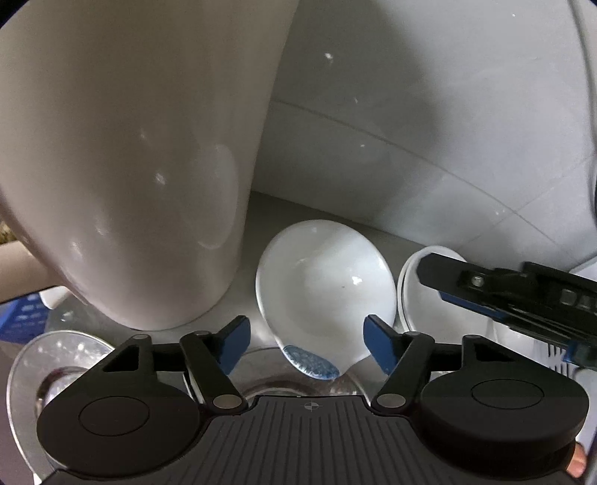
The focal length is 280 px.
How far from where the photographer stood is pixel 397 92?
119 mm

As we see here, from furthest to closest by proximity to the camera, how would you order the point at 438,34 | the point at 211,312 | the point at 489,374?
1. the point at 211,312
2. the point at 438,34
3. the point at 489,374

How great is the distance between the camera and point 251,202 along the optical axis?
227 millimetres

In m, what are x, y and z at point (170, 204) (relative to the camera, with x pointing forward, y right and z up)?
(0.077, -0.043, 0.015)

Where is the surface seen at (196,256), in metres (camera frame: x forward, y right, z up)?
(0.117, -0.050, -0.002)

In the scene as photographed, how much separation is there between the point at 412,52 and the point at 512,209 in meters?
0.157

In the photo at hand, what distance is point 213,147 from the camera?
0.079 metres

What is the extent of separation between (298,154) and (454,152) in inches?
3.98

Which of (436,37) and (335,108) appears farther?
(335,108)

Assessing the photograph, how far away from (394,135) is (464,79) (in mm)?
55

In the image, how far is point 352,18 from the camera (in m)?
0.086

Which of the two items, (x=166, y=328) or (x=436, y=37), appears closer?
(x=436, y=37)

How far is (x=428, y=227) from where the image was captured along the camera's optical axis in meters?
0.235

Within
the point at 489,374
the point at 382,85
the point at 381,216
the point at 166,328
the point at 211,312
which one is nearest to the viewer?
the point at 489,374

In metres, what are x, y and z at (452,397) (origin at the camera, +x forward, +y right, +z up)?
(0.054, 0.036, -0.036)

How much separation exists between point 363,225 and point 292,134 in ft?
0.408

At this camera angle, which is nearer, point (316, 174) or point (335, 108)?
point (335, 108)

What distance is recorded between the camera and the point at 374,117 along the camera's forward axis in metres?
0.138

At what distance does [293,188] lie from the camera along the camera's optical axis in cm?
21.4

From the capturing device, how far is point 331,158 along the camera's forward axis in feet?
0.573

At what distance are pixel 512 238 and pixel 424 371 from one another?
0.763ft

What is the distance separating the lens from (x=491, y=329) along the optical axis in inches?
10.50

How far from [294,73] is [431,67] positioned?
0.068 metres
